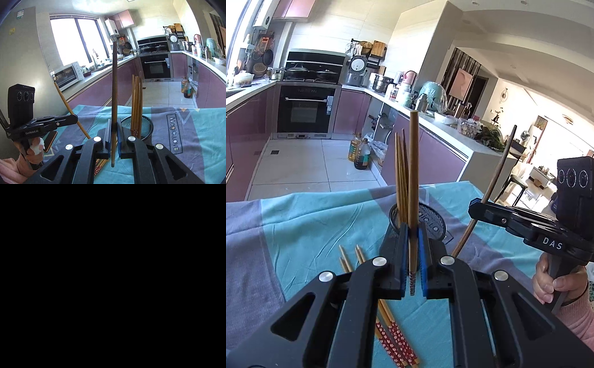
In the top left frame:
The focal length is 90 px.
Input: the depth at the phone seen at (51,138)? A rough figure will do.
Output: Approx. 14 in
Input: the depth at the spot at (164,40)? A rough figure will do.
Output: Approx. 75 in
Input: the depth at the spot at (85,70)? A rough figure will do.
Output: Approx. 63 in
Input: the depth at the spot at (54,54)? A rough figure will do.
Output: Approx. 43 in
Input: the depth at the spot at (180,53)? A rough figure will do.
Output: Approx. 61 in
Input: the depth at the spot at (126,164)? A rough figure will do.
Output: Approx. 7 in
